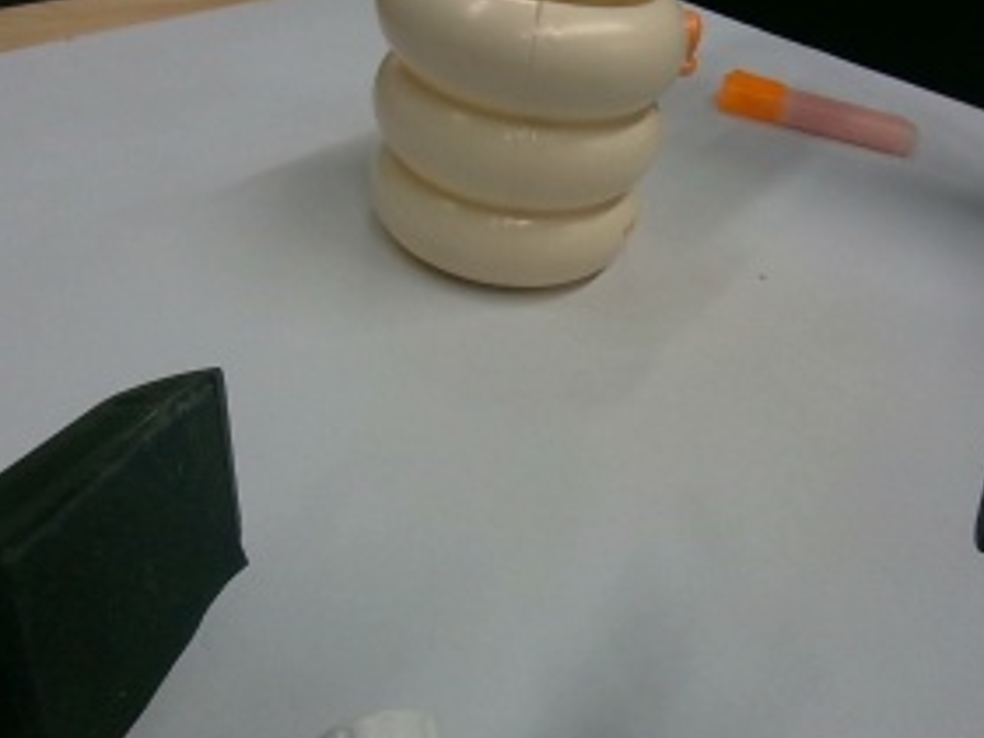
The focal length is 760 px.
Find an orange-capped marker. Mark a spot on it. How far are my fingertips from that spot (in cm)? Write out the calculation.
Where the fingertips would meet: at (600, 421), depth ≈ 11.4 cm
Orange-capped marker: at (814, 113), depth ≈ 43.6 cm
Ahead = object depth - fingertip depth = 43.6 - 11.4 = 32.2 cm
Right of the fingertips ≈ 15.1 cm
Down from the fingertips ≈ -15.6 cm
Distance = √(ahead² + right² + down²) = √(32.2² + 15.1² + (-15.6)²) = 38.8 cm
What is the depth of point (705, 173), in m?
0.379
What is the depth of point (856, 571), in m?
0.211
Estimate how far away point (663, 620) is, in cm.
18.9
